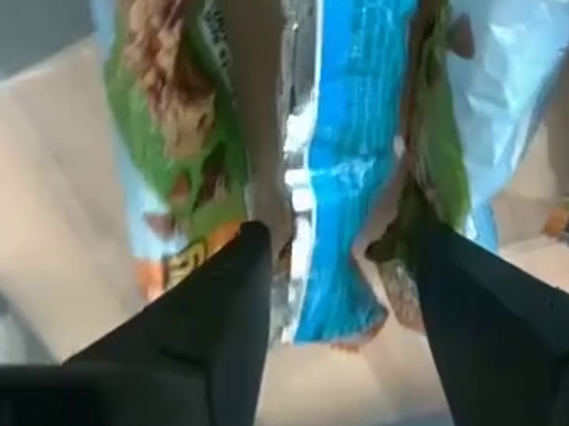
distance camera to the blue bar at (331, 110) (cm): 10
the blue bar at (331, 110) alignment move from the gripper's centerline (cm; positive means left and up): (+1, +3)
